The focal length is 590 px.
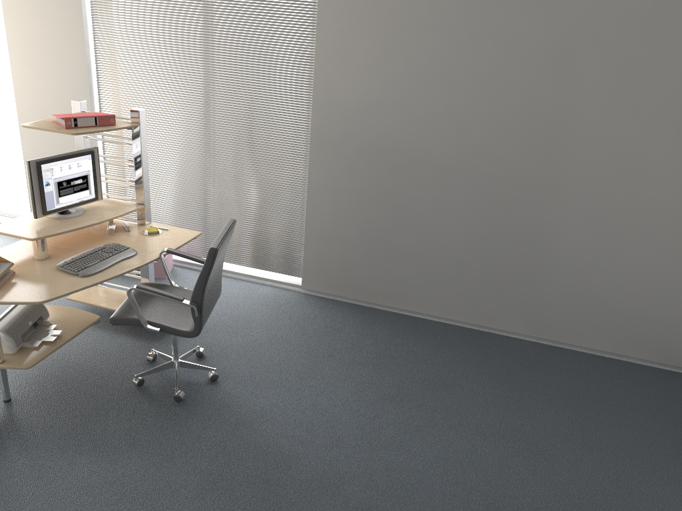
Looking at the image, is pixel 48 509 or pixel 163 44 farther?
pixel 163 44

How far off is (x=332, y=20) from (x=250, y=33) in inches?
27.1

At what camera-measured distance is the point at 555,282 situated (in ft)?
14.7

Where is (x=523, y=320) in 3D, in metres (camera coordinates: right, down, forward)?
(1.44, 0.51, 4.65)

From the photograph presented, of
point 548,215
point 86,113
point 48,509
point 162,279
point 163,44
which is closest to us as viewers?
point 48,509

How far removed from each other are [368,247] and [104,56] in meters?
2.73

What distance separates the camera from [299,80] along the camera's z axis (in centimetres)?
454

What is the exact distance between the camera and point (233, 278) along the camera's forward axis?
17.3 ft

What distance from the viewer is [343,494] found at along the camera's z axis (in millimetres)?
3071

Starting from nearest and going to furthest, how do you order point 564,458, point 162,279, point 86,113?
point 564,458, point 86,113, point 162,279

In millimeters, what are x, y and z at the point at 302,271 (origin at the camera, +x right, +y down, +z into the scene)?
(-329, 134, 5070)

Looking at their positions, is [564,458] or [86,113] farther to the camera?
[86,113]

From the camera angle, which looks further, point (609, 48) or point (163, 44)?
point (163, 44)

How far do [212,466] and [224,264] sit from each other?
249cm

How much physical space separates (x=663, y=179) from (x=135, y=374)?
12.2 ft

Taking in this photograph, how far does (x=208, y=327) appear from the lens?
14.7ft

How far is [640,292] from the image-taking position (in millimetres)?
4310

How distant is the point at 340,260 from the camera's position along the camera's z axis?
16.2ft

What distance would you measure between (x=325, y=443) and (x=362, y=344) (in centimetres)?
113

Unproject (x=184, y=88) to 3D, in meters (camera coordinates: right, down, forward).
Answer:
(-1.29, -1.37, 4.85)

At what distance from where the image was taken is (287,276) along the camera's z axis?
527 centimetres

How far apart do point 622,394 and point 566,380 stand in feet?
1.21

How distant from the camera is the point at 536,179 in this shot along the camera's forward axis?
423 centimetres
